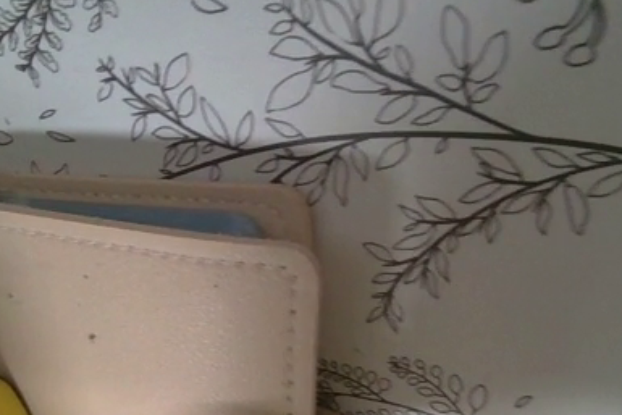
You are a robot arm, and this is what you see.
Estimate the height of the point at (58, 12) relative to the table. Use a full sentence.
Measured up from the table, the point at (58, 12) is at 0.0 in.
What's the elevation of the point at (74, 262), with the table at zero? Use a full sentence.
Measured up from the table, the point at (74, 262) is at 0.7 in.
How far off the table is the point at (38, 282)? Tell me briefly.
The point at (38, 282) is 0.7 in above the table.
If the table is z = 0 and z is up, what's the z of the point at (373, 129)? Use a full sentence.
Relative to the table, the height of the point at (373, 129) is 0.0 in.
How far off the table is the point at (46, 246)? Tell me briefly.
The point at (46, 246) is 0.7 in above the table.
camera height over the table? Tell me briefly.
The camera is 3.6 in above the table.
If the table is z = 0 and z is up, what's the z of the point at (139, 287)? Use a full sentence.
Measured up from the table, the point at (139, 287) is at 0.7 in.
